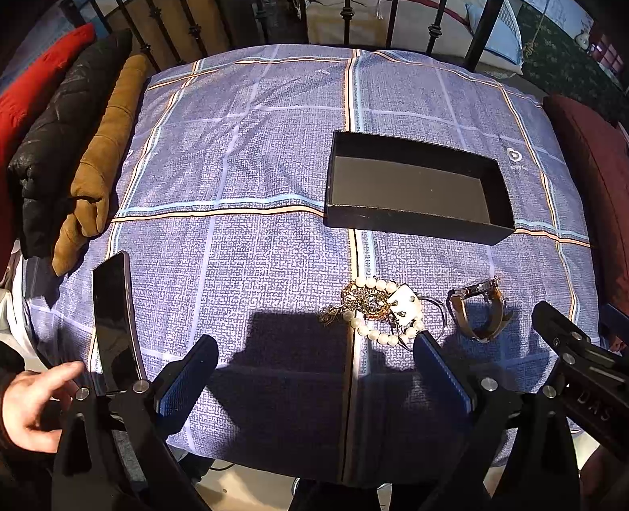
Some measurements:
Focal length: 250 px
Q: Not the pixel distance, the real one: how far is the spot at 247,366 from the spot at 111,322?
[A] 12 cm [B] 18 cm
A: B
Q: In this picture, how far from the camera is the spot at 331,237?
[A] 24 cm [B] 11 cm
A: A
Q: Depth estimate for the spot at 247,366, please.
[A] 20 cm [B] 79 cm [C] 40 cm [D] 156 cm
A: A
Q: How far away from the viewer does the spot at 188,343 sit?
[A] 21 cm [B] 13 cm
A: A
